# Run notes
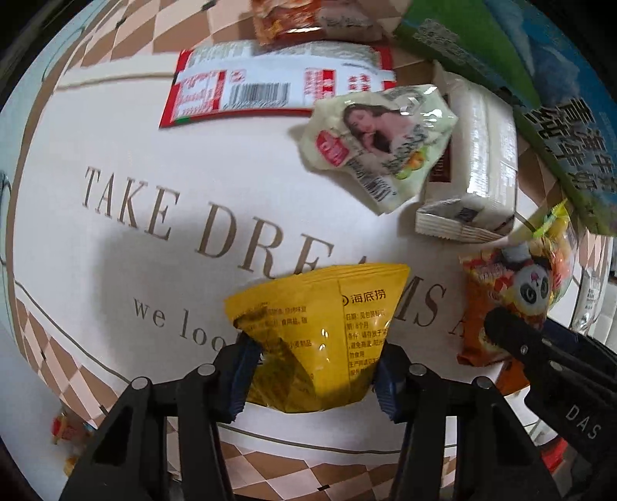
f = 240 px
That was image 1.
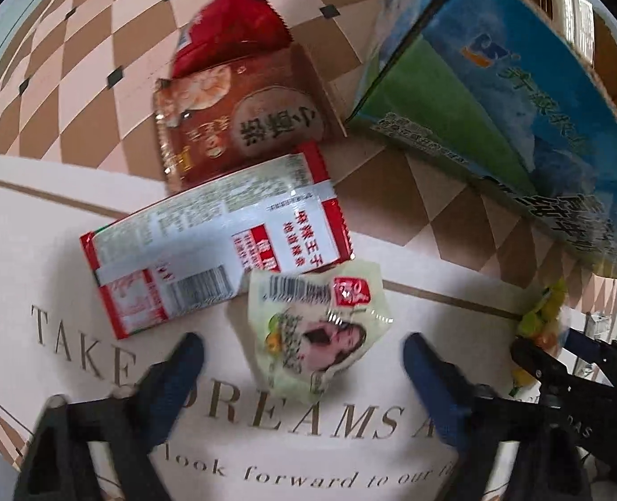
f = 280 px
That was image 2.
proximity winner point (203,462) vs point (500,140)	point (500,140)
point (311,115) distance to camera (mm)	113
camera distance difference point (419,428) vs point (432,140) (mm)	26
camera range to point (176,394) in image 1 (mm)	58
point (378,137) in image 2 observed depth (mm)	120
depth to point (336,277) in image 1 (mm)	90
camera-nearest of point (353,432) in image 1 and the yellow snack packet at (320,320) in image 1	yellow snack packet at (320,320) in image 1
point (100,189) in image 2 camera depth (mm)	100
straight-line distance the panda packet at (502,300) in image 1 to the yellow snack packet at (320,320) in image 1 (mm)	92
